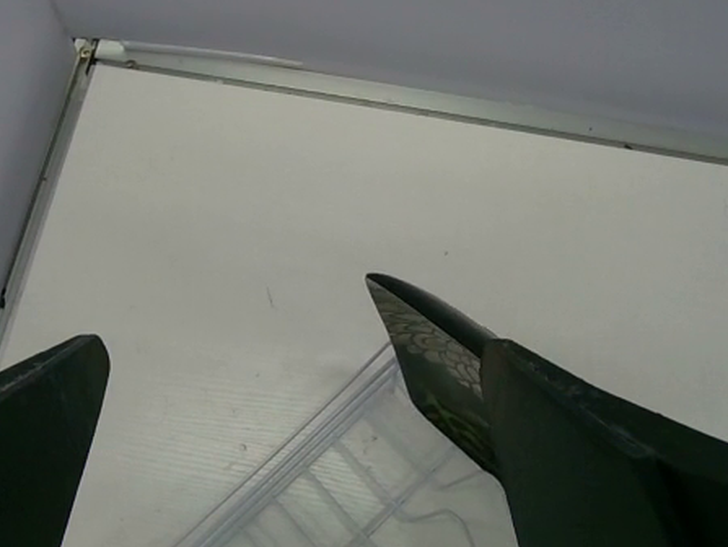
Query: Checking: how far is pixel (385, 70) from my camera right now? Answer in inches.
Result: 22.9
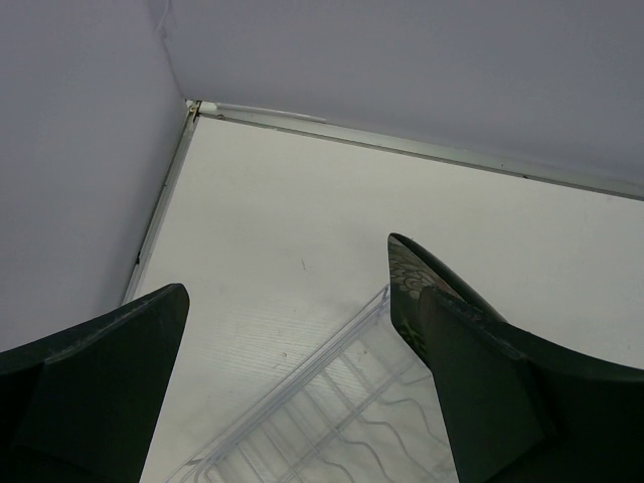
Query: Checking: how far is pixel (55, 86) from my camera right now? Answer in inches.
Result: 13.2
